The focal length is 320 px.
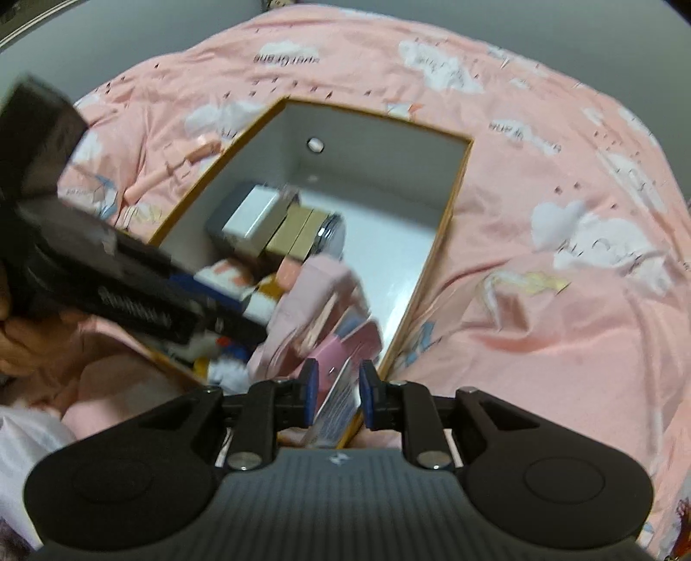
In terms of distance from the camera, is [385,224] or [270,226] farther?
[385,224]

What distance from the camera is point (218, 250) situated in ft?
1.050

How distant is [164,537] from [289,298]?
21.0 centimetres

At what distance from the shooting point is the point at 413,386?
9.6cm

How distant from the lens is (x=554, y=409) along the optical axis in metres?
0.157

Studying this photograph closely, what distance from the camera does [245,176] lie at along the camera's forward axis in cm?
33.2

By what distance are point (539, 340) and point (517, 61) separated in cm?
111.8

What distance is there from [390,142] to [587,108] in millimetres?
950

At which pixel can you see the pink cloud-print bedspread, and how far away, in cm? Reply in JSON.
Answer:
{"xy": [562, 259], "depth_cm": 31.6}

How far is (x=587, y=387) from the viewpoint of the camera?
16.6 cm

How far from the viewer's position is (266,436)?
65mm

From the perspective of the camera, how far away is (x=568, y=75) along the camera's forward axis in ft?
3.883

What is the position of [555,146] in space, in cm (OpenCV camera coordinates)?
(45.1, -30.3, 51.5)

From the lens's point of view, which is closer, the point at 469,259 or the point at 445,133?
the point at 445,133

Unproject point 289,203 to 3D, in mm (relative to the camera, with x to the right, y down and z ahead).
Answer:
(-51, -89, 319)

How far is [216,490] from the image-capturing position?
47 mm

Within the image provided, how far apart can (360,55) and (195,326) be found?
73.2 centimetres

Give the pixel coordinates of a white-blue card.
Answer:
(338,406)

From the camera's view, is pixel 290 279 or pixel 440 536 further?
pixel 290 279
